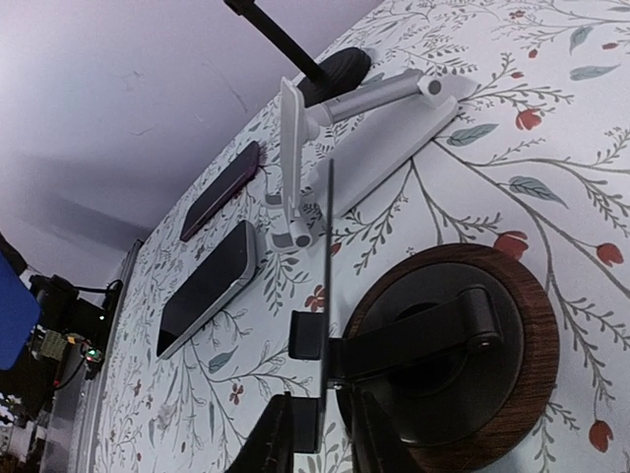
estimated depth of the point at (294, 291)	20.2 cm
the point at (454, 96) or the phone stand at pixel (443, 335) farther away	the point at (454, 96)
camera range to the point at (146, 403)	26.3 cm
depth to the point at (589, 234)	9.7 cm
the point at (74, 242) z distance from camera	62.4 cm
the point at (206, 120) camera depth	55.0 cm
